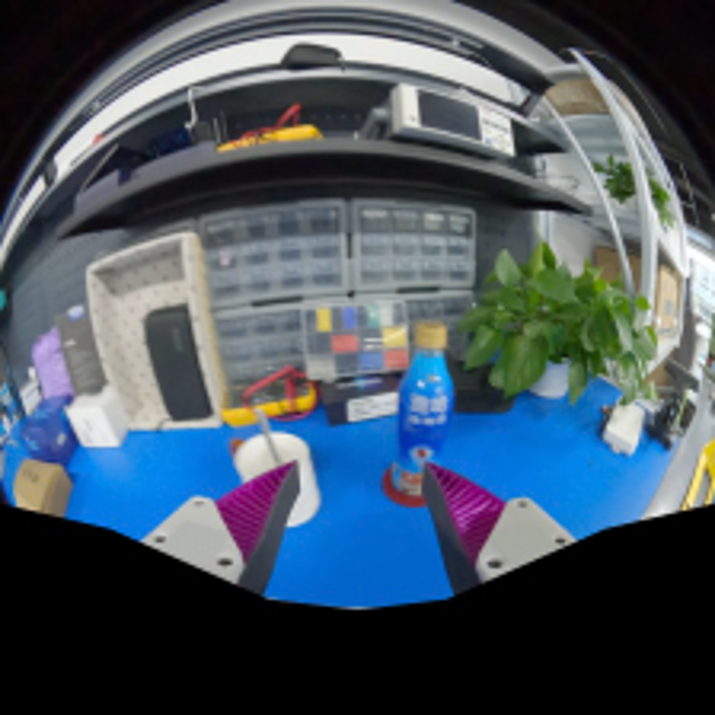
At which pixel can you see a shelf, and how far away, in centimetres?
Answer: (288, 161), 33.2 centimetres
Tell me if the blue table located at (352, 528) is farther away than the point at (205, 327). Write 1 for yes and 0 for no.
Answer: 0
